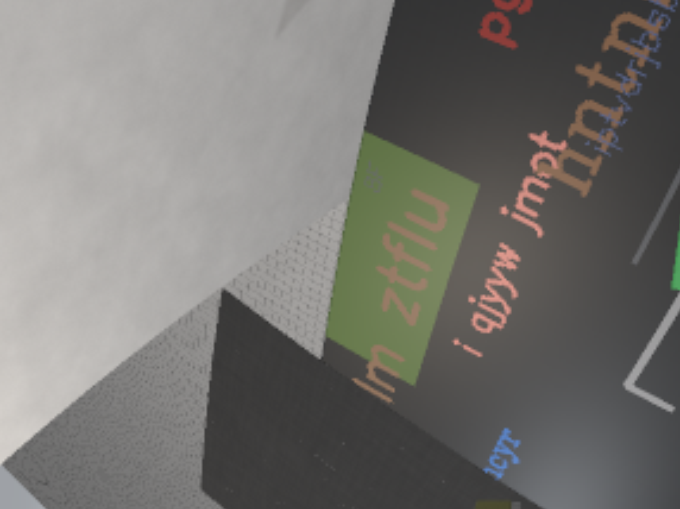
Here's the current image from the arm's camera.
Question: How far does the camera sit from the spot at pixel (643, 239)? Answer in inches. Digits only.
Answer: 8.8

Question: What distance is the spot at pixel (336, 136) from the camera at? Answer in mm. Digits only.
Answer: 935

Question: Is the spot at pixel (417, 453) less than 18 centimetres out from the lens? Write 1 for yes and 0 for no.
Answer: 0

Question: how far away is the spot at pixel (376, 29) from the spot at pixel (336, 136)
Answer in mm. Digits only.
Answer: 168

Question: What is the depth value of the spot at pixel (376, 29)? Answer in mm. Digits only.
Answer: 873

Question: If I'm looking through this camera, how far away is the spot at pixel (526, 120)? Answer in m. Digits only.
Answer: 0.231

